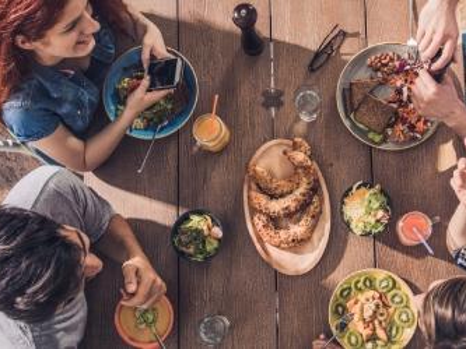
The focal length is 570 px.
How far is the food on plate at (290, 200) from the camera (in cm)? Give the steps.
Edge pixels: (285, 138), (285, 249)
True size ≈ 35.4 cm
Apparent size = 249 − 138 = 111 px
Distance = focal length × true size / apparent size = 570 × 35.4 / 111 = 181.8 cm
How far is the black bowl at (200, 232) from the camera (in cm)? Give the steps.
Edge pixels: (197, 208), (197, 262)
True size ≈ 16.7 cm
Apparent size = 262 − 208 = 54 px
Distance = focal length × true size / apparent size = 570 × 16.7 / 54 = 176.3 cm
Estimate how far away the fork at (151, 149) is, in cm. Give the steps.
Edge pixels: (164, 121), (137, 173)
True size ≈ 19.3 cm
Apparent size = √((164 − 137)² + (173 − 121)²) = 59 px
Distance = focal length × true size / apparent size = 570 × 19.3 / 59 = 186.5 cm
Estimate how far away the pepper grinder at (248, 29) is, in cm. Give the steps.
Edge pixels: (242, 2), (252, 55)
True size ≈ 17.0 cm
Apparent size = √((252 − 242)² + (55 − 2)²) = 54 px
Distance = focal length × true size / apparent size = 570 × 17.0 / 54 = 179.4 cm
